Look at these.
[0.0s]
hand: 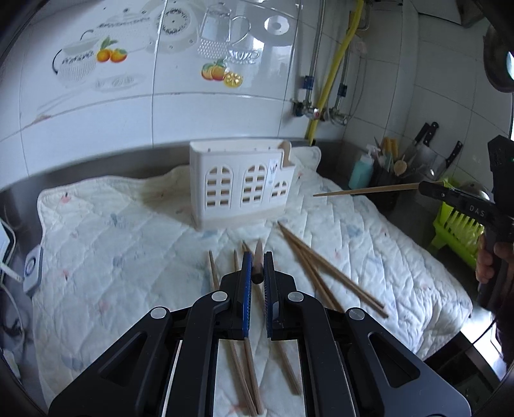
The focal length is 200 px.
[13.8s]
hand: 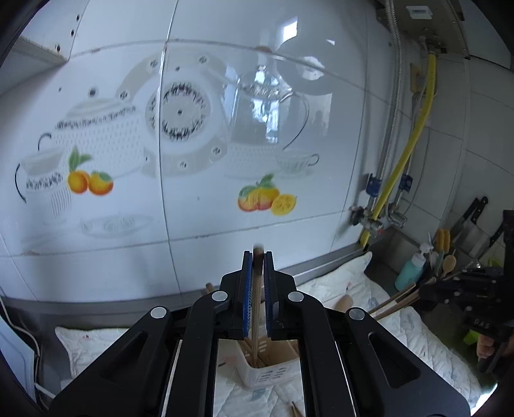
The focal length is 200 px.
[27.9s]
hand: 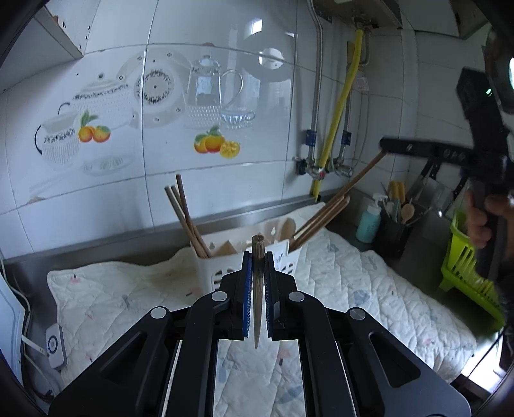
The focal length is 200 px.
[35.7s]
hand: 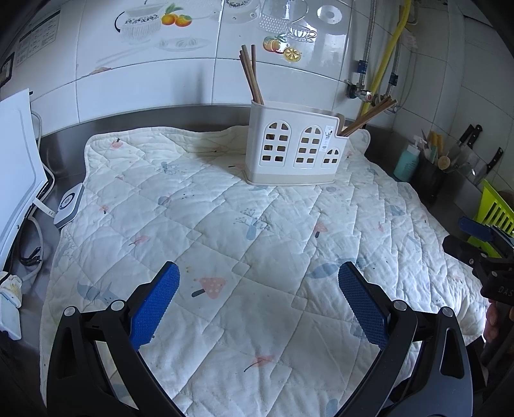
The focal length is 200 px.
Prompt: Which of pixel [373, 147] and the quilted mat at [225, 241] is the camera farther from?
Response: pixel [373, 147]

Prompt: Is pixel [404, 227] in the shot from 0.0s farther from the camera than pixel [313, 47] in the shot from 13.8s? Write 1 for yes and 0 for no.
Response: 1

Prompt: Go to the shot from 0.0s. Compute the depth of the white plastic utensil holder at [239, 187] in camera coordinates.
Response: 12.7 inches

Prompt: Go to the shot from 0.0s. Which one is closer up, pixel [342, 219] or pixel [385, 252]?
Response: pixel [385, 252]

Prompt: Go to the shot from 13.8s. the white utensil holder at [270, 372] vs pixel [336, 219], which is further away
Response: pixel [336, 219]

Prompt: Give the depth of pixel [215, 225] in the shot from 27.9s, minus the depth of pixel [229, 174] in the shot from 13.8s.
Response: 7.1 inches

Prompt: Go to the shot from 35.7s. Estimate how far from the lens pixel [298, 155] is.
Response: 13.2 inches

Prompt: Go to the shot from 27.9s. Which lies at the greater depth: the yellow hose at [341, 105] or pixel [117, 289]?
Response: the yellow hose at [341, 105]

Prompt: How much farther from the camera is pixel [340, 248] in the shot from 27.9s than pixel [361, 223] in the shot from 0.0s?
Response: 4.2 inches

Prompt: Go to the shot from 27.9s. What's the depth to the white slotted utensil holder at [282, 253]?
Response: 12.8 inches

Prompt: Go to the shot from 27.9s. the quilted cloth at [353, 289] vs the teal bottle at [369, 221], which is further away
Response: the teal bottle

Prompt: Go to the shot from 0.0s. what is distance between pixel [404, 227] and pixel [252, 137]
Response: 19.5 inches

